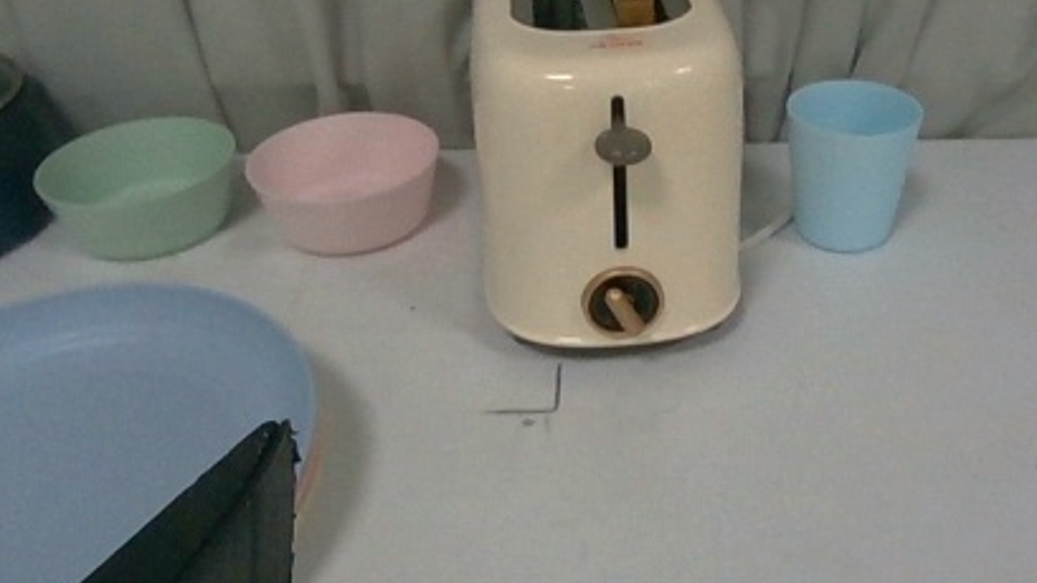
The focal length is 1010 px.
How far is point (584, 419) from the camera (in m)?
0.48
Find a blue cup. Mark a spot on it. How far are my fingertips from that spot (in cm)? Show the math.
Where the fingertips would meet: at (661, 429), depth ≈ 10.0 cm
Blue cup: at (837, 204), depth ≈ 58.4 cm
Forward = object depth - fingertip depth = 58.4 - 10.0 = 48.4 cm
Right of the fingertips ≈ 14.0 cm
Down from the fingertips ≈ -2.2 cm
Straight-line distance = sqrt(forward^2 + right^2 + down^2) = sqrt(48.4^2 + 14.0^2 + (-2.2)^2) = 50.4 cm
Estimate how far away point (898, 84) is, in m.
0.69
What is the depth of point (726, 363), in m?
0.51
